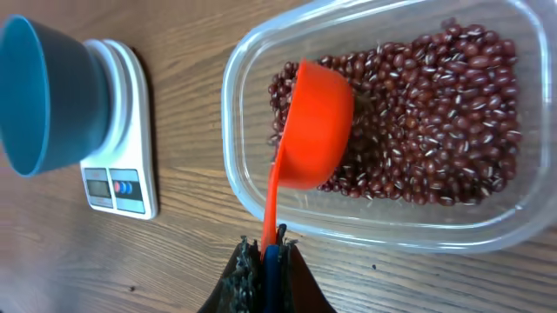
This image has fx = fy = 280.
dist the orange scoop at 315,122 to point 60,155?
~27.7 cm.

From the camera's point of view, which is nearer: point 243,41 or point 60,155?
Point 243,41.

The orange scoop at 315,122: more than 10 cm from the lens or not? Yes or no?
Yes.

Compute the depth difference, point 63,252 minus point 357,78.
~33.3 cm.

Which of these is closer to the viewer: point 499,210 or point 140,26?
Point 499,210.

